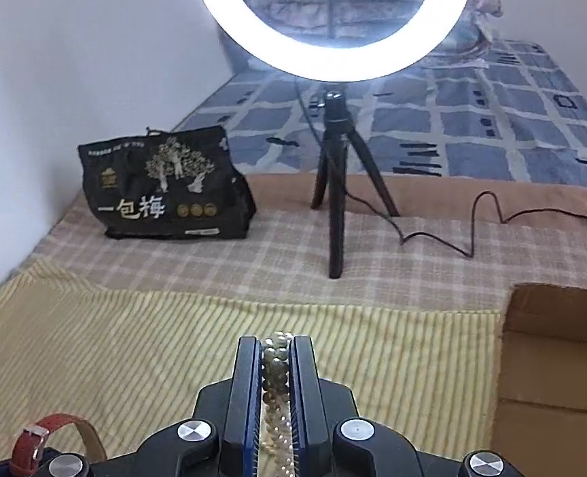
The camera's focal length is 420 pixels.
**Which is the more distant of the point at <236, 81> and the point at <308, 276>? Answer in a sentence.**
The point at <236, 81> lies farther out.

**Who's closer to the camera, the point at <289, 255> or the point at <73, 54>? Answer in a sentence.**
The point at <289, 255> sits closer.

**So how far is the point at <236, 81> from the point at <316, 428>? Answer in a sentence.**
The distance is about 1187 millimetres.

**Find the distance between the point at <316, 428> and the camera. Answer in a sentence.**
It's 80 millimetres away.

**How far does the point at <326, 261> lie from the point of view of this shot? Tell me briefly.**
Around 495 millimetres.

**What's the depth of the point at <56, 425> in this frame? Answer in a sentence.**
It's 170 millimetres away.

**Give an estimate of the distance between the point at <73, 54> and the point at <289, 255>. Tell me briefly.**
Just about 538 millimetres.

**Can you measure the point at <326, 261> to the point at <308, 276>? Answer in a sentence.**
It comes to 31 millimetres.

